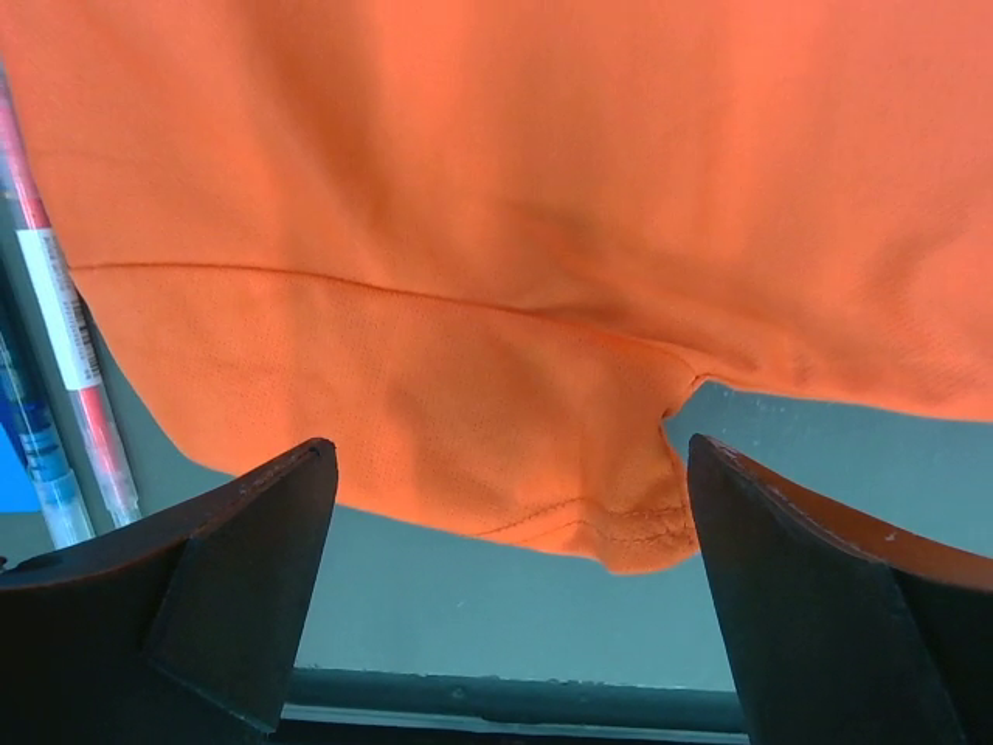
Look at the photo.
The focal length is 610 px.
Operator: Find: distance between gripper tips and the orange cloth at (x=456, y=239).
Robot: 62 millimetres.
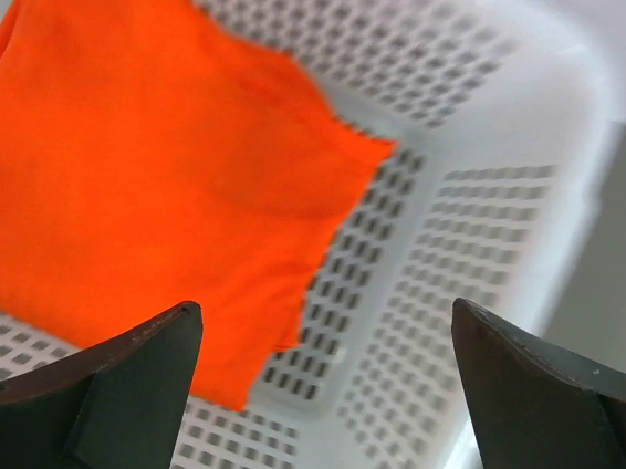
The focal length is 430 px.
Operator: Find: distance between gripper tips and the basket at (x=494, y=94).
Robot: 139 millimetres.
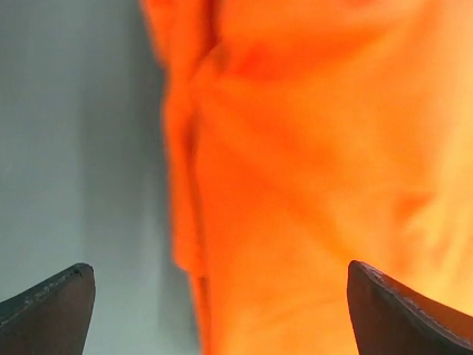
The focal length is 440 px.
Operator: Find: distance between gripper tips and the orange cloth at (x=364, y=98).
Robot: 98 millimetres.
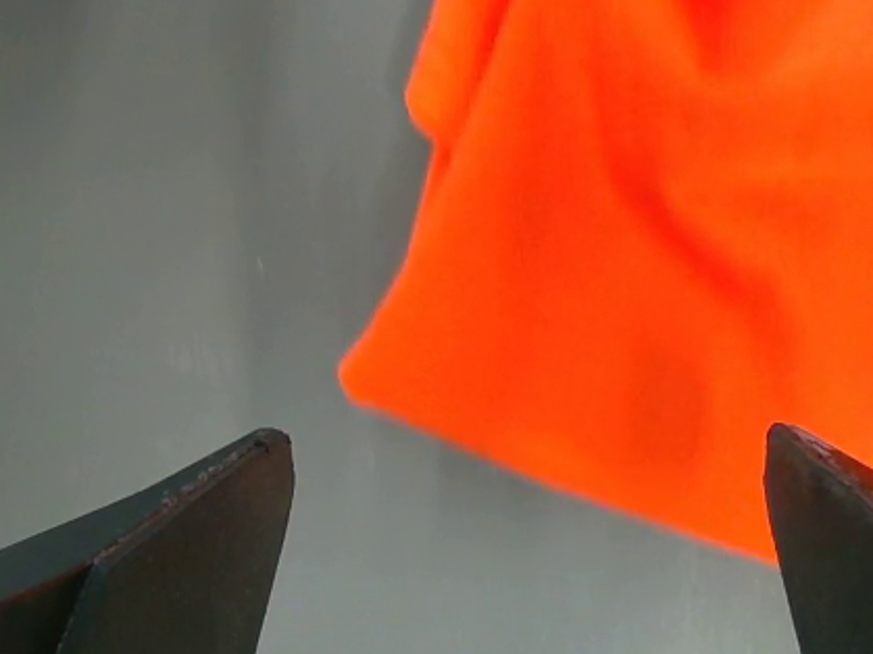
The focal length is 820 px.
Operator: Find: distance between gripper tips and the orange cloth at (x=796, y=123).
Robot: 87 millimetres.
